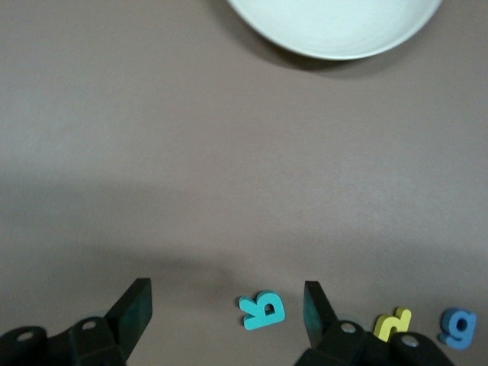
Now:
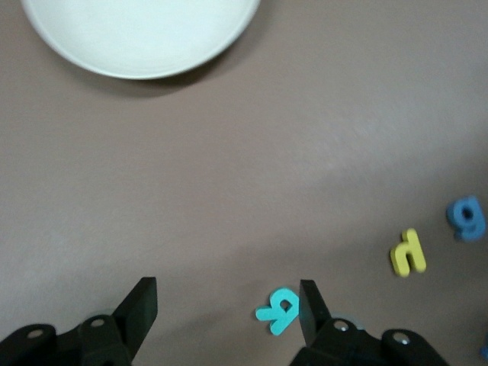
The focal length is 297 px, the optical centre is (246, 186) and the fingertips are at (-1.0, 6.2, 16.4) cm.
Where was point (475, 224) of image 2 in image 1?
[462, 337]
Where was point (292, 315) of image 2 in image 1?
[270, 320]
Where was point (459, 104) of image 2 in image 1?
out of view
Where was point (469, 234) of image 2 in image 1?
[453, 341]
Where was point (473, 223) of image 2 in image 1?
[461, 336]
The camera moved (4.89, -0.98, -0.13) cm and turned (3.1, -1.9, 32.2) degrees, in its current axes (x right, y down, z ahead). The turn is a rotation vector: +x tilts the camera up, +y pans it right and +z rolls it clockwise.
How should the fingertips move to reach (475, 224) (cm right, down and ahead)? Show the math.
Same point in image 1: (462, 337)
Lens distortion: small
With the camera's turn undone = (462, 337) rotated by (-3.1, 1.9, -32.2) degrees = (536, 212)
Shift in x = 536 - 475 = 61 px
Pixels from centre = 536 - 246 = 290 px
Depth = (focal length * move right - pixels from centre * move ahead) / shift = (297 * 4.89 - 290 * (-0.13)) / 61 = (1452.33 - (-37.7)) / 61 = 1490.03 / 61 = 24.4 cm
Right of the camera ~ 19.1 cm
Down from the camera ~ 3.2 cm
From the fingertips = (right, down, depth) - fingertips = (19.1, 3.2, 24.4) - (-1.0, 6.2, 16.4) = (20.1, -3.0, 8.0) cm
Between the fingers? no
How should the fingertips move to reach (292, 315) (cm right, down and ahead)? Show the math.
Same point in image 1: (270, 320)
Lens distortion: small
With the camera's turn undone = (270, 320) rotated by (-3.1, 1.9, -32.2) degrees = (355, 302)
Shift in x = 355 - 292 = 63 px
Pixels from centre = 355 - 246 = 109 px
Depth = (focal length * move right - pixels from centre * move ahead) / shift = (297 * 4.89 - 109 * (-0.13)) / 63 = (1452.33 - (-14.17)) / 63 = 1466.5 / 63 = 23.3 cm
Right of the camera = (x - centre x) * depth / focal length = (292 - 246) * 23.3 / 297 = 3.6 cm
Down from the camera = (y - centre y) * depth / focal length = (315 - 186) * 23.3 / 297 = 10.1 cm
From the fingertips = (right, down, depth) - fingertips = (3.6, 10.1, 23.3) - (-1.0, 6.2, 16.4) = (4.6, 3.9, 6.9) cm
Between the fingers? no
